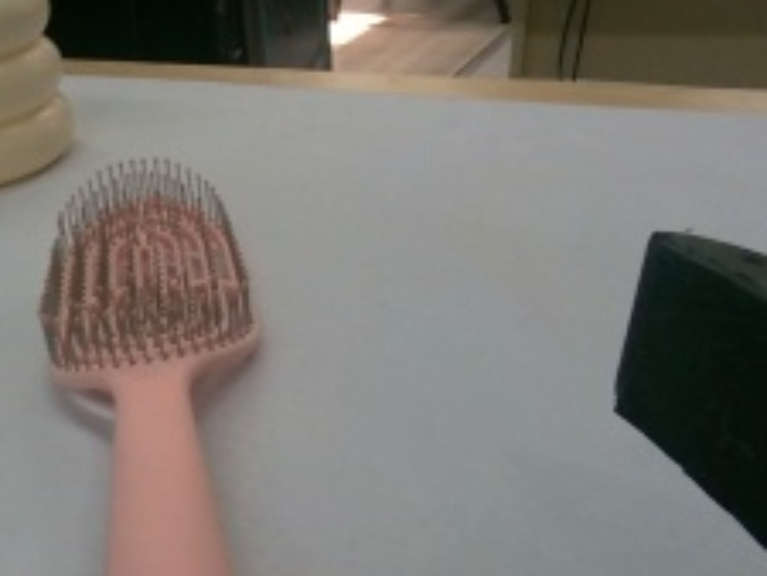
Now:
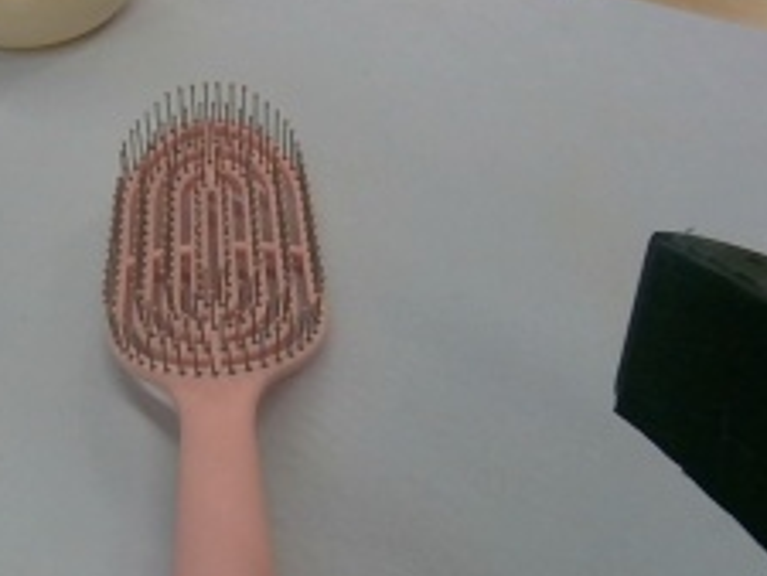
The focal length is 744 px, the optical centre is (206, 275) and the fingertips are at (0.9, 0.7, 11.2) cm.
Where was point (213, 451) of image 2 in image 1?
[148, 421]
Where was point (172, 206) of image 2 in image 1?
[107, 263]
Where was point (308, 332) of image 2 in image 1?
[239, 332]
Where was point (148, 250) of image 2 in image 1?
[86, 296]
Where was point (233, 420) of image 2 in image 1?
[168, 394]
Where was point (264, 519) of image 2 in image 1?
[205, 483]
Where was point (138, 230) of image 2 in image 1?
[76, 282]
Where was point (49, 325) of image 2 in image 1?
out of view
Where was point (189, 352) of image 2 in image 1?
[123, 354]
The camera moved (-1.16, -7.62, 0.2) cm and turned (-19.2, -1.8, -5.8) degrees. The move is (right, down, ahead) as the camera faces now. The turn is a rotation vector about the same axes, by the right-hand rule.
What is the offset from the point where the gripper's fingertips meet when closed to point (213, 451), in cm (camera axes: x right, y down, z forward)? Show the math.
Same point in image 1: (148, 421)
Lens distortion: small
Corrected for the turn = (148, 421) rotated by (19.2, 1.8, 5.8) degrees = (170, 164)
Shift in y = 164 − 451 = -287 px
Pixels from centre = 164 − 275 = -111 px
Depth = (focal length × move down − pixels from centre × move ahead) / shift = (744 × (-7.62) − (-111) × 0.2) / (-287) = (-5669.28 − (-22.2)) / (-287) = -5647.08 / (-287) = 19.7 cm
Right of the camera = (x − centre x) × depth / focal length = (213 − 206) × 19.7 / 744 = 0.2 cm
Down from the camera = (y − centre y) × depth / focal length = (451 − 275) × 19.7 / 744 = 4.7 cm
From the fingertips = (right, down, depth) − fingertips = (0.2, 4.7, 19.7) − (0.9, 0.7, 11.2) = (-0.7, 4.0, 8.5) cm
Between the fingers? no
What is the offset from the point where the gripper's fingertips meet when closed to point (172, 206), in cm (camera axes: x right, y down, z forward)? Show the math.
Same point in image 1: (107, 263)
Lens distortion: small
Corrected for the turn = (107, 263) rotated by (19.2, 1.8, 5.8) degrees = (140, -6)
Shift in y = -6 − 206 = -212 px
Pixels from centre = -6 − 275 = -281 px
Depth = (focal length × move down − pixels from centre × move ahead) / shift = (744 × (-7.62) − (-281) × 0.2) / (-212) = (-5669.28 − (-56.2)) / (-212) = -5613.08 / (-212) = 26.5 cm
Right of the camera = (x − centre x) × depth / focal length = (172 − 206) × 26.5 / 744 = -1.2 cm
Down from the camera = (y − centre y) × depth / focal length = (206 − 275) × 26.5 / 744 = -2.5 cm
From the fingertips = (right, down, depth) − fingertips = (-1.2, -2.5, 26.5) − (0.9, 0.7, 11.2) = (-2.1, -3.2, 15.3) cm
Between the fingers? no
